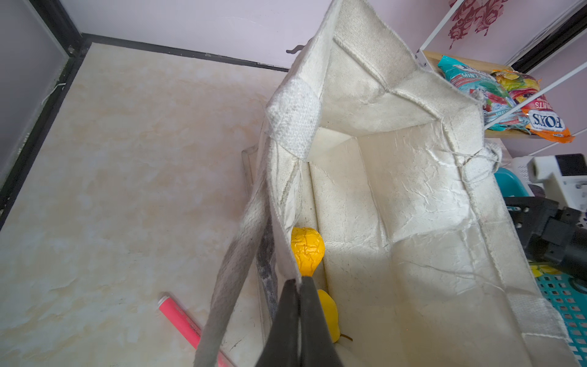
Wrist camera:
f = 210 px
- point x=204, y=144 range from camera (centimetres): 38.8
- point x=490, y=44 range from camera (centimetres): 60.9
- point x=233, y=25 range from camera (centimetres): 46.8
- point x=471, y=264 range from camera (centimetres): 23.8
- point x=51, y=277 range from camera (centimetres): 25.7
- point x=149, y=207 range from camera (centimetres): 31.8
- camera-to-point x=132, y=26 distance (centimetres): 44.1
